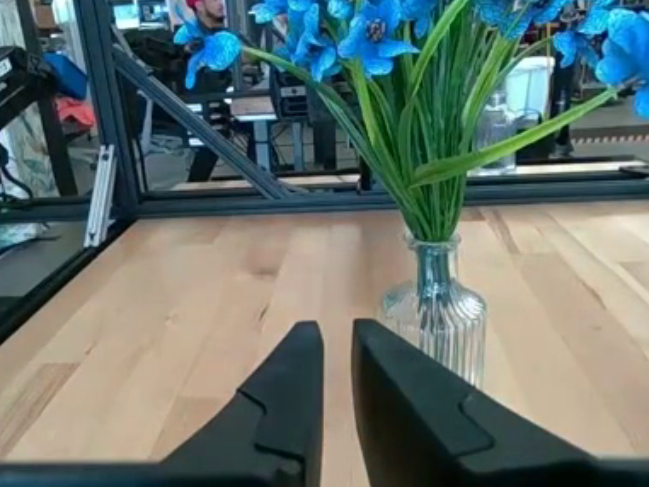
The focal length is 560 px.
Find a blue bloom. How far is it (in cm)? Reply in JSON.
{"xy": [367, 45], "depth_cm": 24.1}
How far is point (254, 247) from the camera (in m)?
0.614
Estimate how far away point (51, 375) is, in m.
0.417
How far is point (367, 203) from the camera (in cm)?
71.4
